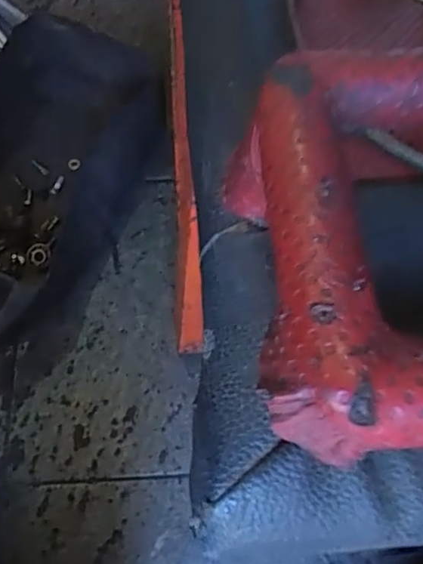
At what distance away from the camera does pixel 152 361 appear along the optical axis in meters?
0.552

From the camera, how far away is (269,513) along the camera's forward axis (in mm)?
159

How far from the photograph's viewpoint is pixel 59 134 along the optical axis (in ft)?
2.014

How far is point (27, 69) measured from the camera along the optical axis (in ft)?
1.991

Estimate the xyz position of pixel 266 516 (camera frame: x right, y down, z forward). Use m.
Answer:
(0.014, 0.060, 0.159)

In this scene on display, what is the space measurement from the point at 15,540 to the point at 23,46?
46.9cm

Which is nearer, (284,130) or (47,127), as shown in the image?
(284,130)

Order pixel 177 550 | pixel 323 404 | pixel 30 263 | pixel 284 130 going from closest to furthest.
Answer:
pixel 323 404, pixel 284 130, pixel 177 550, pixel 30 263

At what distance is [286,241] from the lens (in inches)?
6.09

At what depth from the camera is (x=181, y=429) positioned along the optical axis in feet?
1.737

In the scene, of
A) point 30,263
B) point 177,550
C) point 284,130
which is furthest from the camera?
point 30,263

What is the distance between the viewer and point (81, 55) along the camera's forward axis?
59.7cm

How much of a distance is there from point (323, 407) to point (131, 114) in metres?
0.521

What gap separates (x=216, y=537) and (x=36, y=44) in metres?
0.567

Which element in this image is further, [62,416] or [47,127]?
[47,127]

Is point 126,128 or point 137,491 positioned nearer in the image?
point 137,491

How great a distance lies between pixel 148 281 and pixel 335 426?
46.3cm

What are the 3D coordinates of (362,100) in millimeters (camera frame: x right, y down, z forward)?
(40, -48, 152)

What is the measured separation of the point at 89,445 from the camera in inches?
20.45

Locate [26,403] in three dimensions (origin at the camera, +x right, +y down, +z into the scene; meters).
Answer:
(-0.164, 0.106, 0.528)

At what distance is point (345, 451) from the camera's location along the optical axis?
0.425 feet

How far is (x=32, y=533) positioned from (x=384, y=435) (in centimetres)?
44.2

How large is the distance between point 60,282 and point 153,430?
15.4 cm
